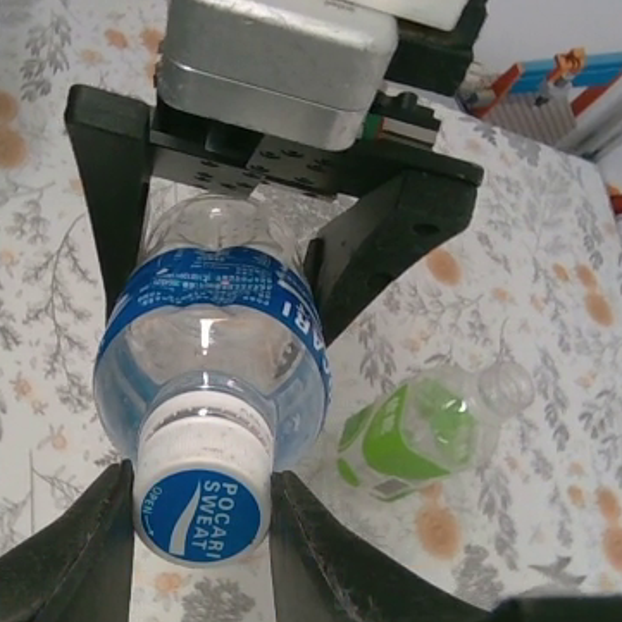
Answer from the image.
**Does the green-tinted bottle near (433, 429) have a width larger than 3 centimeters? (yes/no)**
Yes

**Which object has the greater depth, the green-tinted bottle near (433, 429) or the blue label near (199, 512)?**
The green-tinted bottle

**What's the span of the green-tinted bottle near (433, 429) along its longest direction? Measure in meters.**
Around 0.137 meters

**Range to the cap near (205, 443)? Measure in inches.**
Around 5.3 inches

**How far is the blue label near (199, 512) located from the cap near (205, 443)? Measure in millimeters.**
Around 23 millimeters

